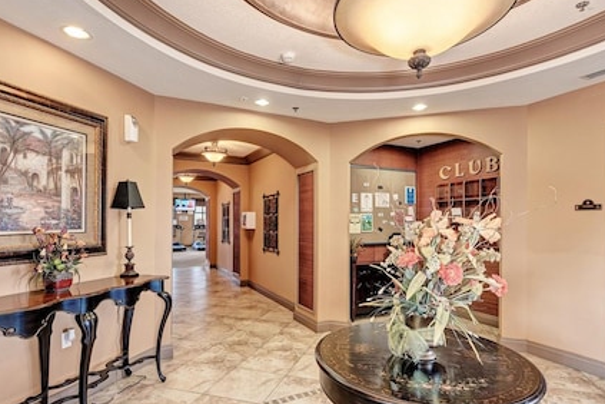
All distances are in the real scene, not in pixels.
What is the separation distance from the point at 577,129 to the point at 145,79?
4265 mm

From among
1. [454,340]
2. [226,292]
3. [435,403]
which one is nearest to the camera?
[435,403]

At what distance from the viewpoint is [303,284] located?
5.17 metres

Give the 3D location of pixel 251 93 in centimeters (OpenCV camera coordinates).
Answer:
(-54, -111, 372)

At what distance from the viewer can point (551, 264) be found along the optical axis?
3.72 m

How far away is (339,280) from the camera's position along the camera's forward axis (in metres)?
4.77

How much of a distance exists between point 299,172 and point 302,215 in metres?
0.65

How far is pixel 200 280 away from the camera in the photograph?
8900mm

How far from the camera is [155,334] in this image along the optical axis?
12.1 feet

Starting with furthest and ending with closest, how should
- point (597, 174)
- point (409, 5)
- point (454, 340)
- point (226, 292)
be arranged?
point (226, 292)
point (597, 174)
point (454, 340)
point (409, 5)

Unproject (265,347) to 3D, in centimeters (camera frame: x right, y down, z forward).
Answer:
(-45, 174, 410)

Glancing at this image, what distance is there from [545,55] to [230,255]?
7877mm

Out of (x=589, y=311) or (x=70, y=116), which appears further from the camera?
(x=589, y=311)

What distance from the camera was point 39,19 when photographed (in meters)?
2.40

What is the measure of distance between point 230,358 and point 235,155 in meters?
5.05

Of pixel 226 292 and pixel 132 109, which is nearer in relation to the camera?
pixel 132 109

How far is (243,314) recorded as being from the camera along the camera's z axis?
5.61 meters

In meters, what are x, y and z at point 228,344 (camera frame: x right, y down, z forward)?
(-0.91, 1.74, 4.19)

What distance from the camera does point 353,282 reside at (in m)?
5.04

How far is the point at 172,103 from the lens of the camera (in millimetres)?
3852

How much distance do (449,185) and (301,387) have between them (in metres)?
3.90

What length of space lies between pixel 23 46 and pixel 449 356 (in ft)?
11.2

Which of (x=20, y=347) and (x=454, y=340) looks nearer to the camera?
(x=454, y=340)
